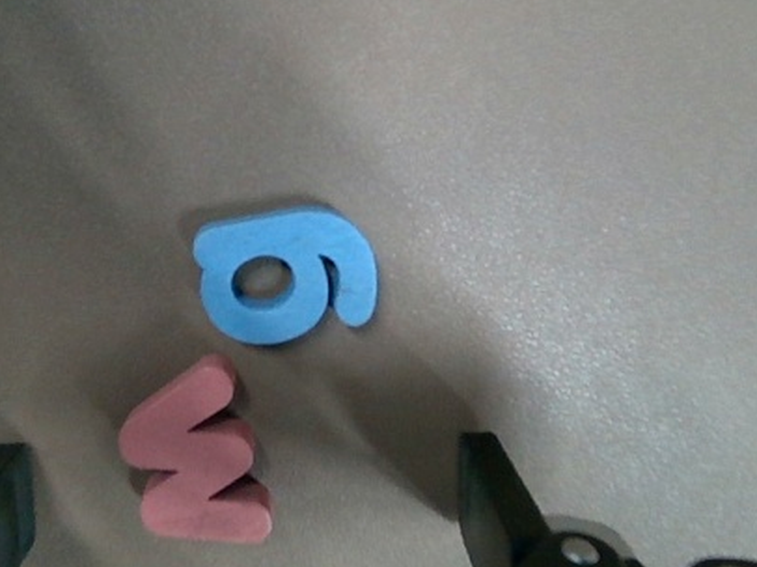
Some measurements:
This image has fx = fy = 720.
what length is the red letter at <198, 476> About 3.2 centimetres, I think.
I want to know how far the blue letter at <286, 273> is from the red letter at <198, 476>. It comes to 4.2 centimetres.
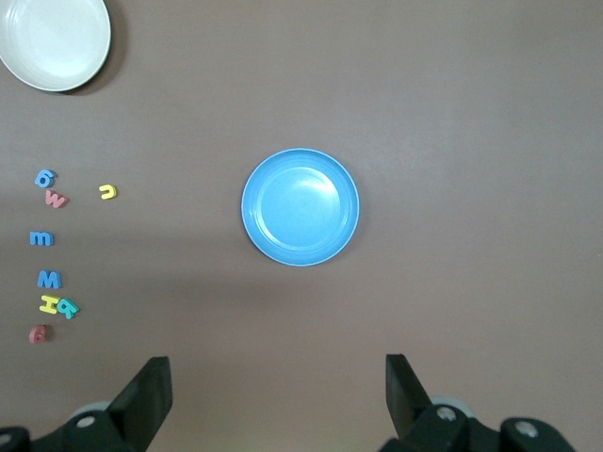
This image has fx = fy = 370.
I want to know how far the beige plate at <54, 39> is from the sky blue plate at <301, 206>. It comes to 51.0 centimetres.
